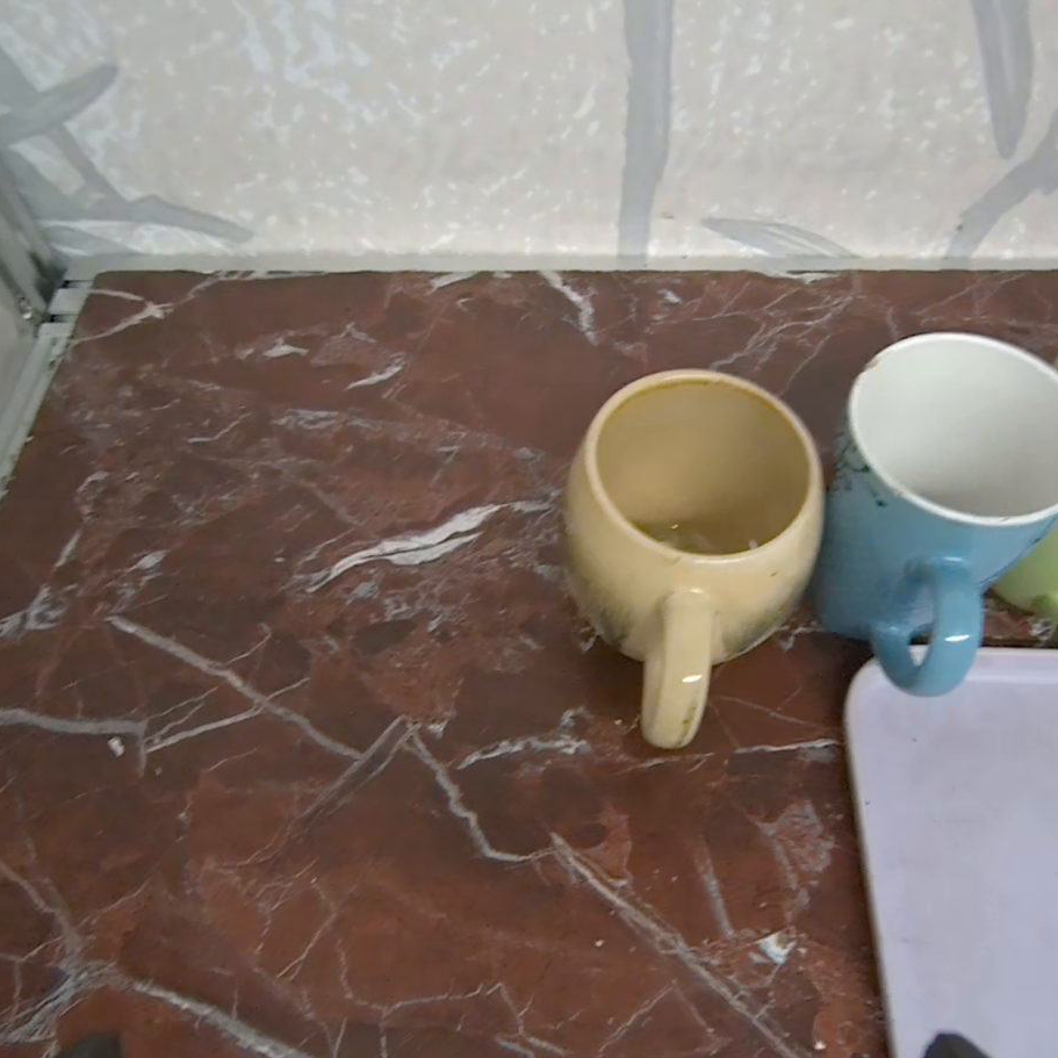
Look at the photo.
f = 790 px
Question: teleop here, will the blue mug seen at (971,440) fit between the pads at 90 mm open? Write 1 for yes and 0 for no.
Answer: 1

Question: Depth reading at the handle seen at (677,662)?
Answer: 263 mm

Question: How far into the scene is the cream mug seen at (692,488), counting from the camera?
Answer: 344 mm

